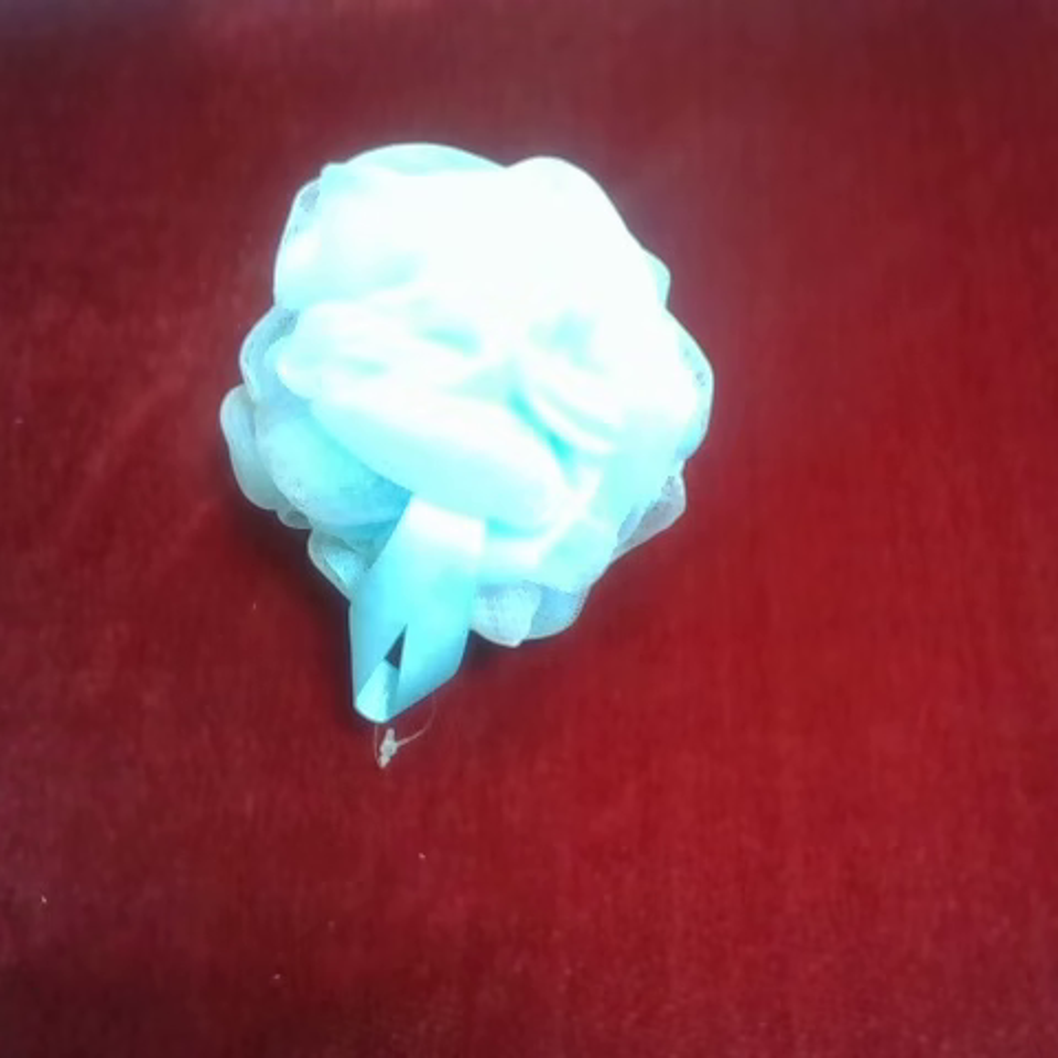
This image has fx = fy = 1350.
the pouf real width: 13.8 cm
